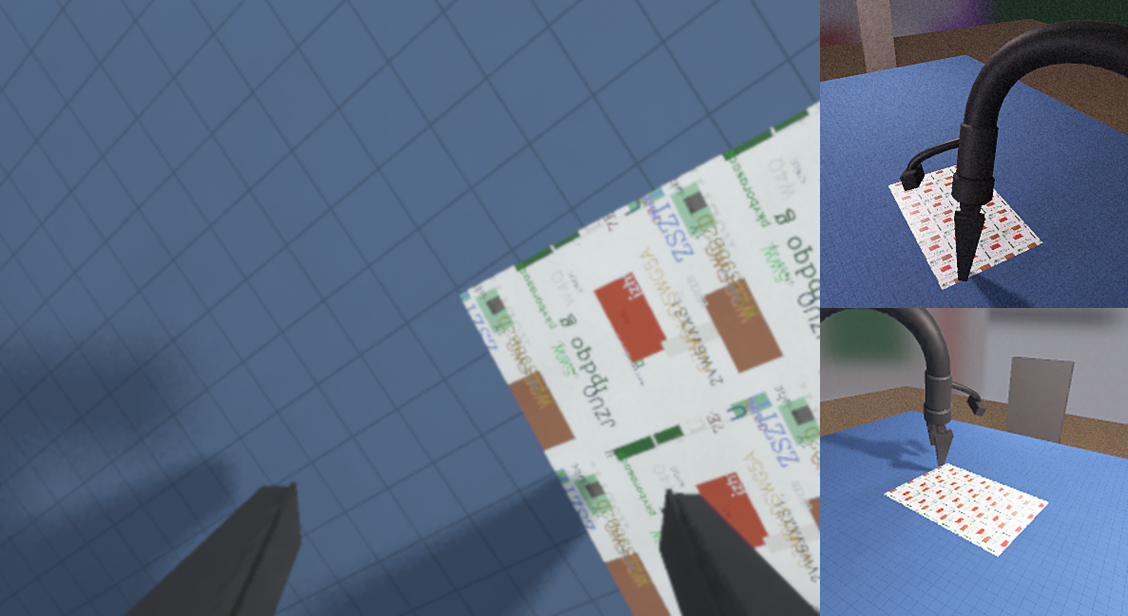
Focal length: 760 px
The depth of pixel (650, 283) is 16.1 cm.
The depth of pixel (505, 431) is 18.6 cm.
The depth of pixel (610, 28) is 15.3 cm.
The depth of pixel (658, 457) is 17.0 cm.
